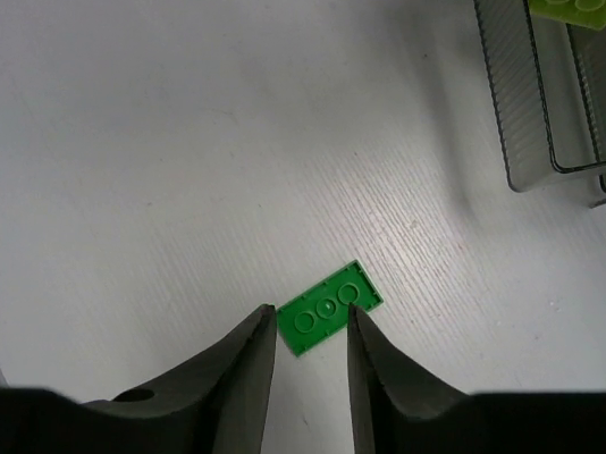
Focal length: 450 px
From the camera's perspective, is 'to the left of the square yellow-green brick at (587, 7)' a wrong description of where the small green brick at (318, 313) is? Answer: No.
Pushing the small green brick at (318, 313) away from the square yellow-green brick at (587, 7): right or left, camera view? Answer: Left.
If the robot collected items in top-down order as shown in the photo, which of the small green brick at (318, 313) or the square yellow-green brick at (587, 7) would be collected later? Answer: The small green brick.
